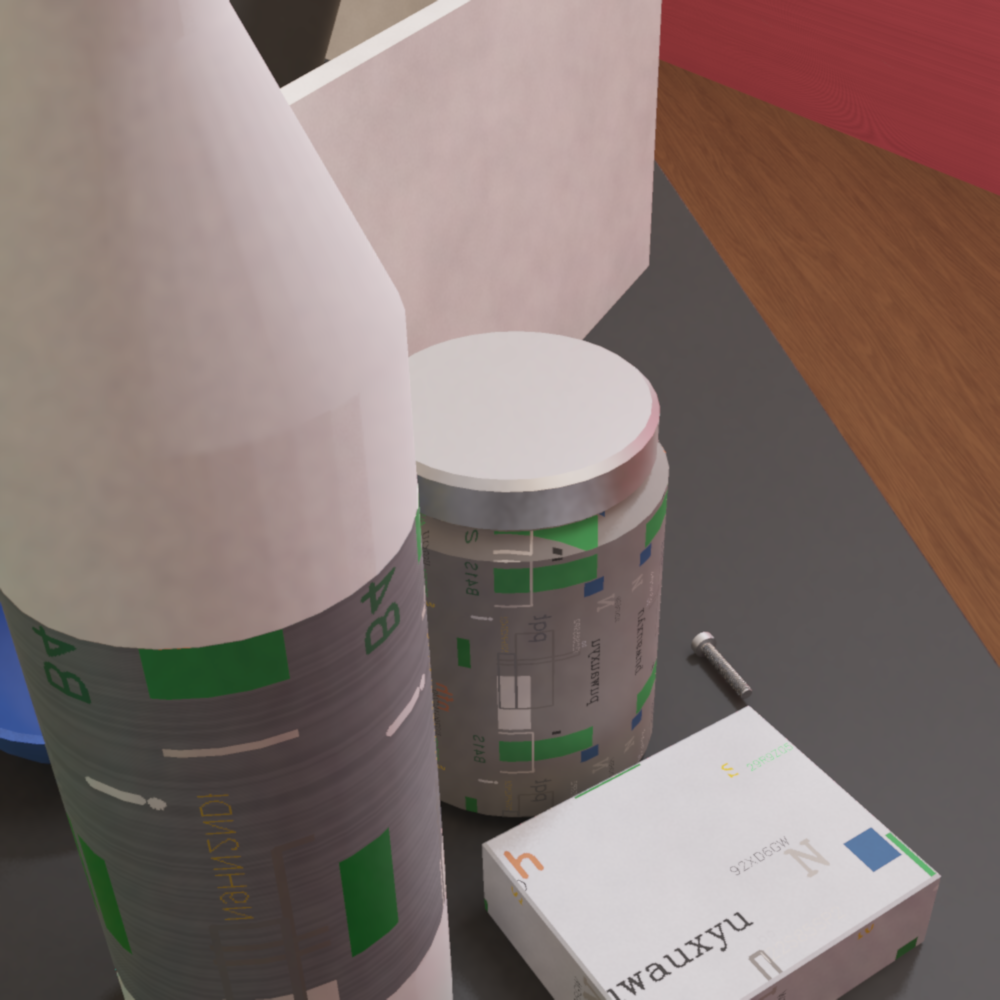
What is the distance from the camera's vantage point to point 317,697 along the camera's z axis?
0.748 ft

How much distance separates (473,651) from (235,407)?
154 millimetres

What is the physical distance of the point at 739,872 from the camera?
0.326 metres

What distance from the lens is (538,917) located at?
0.319m

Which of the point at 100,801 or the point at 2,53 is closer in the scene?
the point at 2,53

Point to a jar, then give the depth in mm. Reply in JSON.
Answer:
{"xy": [537, 564], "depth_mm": 317}

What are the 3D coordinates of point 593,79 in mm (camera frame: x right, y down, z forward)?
(37, -166, 532)

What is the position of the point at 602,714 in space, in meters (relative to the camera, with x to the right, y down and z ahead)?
(0.027, 0.056, 0.355)

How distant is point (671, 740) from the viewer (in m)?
0.399

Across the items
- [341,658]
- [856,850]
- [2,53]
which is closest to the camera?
[2,53]

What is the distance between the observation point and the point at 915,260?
8.837 ft

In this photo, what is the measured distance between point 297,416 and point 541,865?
0.561 feet

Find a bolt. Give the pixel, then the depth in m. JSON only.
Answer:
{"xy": [708, 650], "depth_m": 0.422}

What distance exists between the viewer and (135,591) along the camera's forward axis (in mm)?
206

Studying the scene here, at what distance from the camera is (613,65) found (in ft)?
1.796

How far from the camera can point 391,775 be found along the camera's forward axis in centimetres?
25.4

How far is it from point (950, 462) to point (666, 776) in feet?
6.217

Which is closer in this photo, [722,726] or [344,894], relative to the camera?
[344,894]

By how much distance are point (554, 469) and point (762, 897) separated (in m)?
0.113
